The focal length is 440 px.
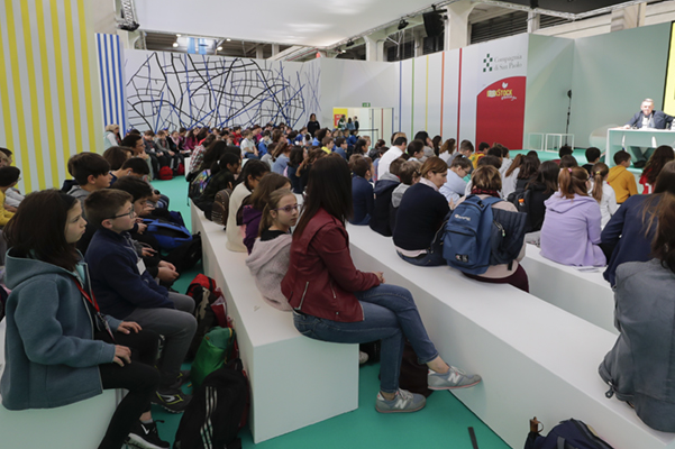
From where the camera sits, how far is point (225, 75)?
14.6m

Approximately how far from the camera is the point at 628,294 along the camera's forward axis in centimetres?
146

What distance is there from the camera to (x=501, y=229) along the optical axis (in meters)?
2.51

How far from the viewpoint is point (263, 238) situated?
2.51 m

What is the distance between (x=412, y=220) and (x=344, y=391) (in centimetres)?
114

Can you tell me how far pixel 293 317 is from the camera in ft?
7.58

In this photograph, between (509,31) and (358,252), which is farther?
(509,31)

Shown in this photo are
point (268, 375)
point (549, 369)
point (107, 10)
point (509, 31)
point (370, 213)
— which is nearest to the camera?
point (549, 369)

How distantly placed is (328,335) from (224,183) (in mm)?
2397

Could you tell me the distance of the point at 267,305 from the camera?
2.50 meters

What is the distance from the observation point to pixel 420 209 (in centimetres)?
289

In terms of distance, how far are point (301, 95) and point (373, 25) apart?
4.03 m

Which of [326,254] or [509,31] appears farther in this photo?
[509,31]

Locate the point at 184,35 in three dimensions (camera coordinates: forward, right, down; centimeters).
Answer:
(1561, -541, -691)

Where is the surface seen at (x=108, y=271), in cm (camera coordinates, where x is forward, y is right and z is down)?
(220, -106, 19)

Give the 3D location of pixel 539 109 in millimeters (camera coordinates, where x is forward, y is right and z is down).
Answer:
(10874, 5286, -3032)

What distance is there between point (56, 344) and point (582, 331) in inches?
85.1

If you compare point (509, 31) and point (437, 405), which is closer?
point (437, 405)

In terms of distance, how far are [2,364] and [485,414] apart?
214 cm

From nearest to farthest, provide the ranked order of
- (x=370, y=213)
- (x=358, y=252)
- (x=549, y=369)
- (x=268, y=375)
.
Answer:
(x=549, y=369)
(x=268, y=375)
(x=358, y=252)
(x=370, y=213)

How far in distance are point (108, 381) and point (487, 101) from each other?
1155 centimetres

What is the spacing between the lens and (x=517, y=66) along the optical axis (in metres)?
10.6

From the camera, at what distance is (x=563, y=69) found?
1086cm
